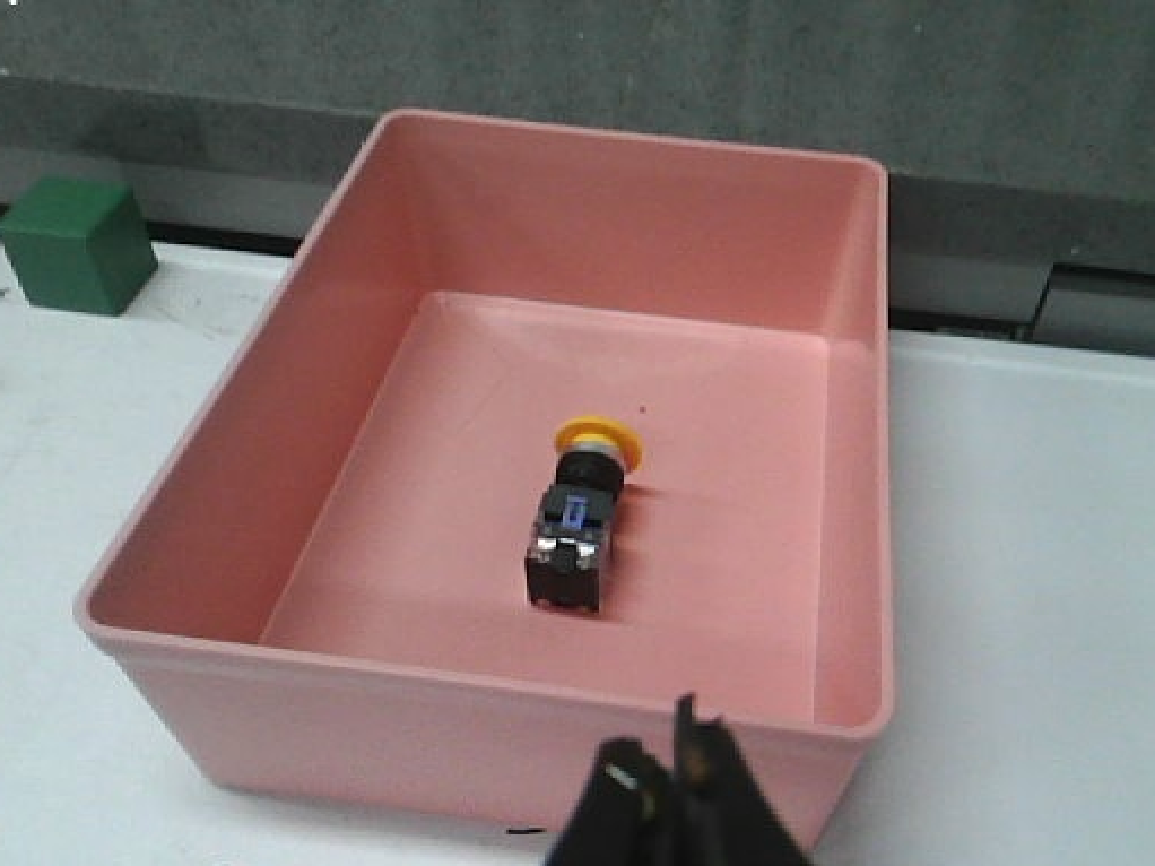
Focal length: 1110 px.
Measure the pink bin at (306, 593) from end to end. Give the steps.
True size ≈ 23.7 cm
Endpoints: (183, 437), (887, 512)
Size in the image = √((887 - 183)² + (512 - 437)²) = 708 px
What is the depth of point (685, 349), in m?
0.573
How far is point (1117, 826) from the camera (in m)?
0.407
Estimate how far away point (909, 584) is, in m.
0.479
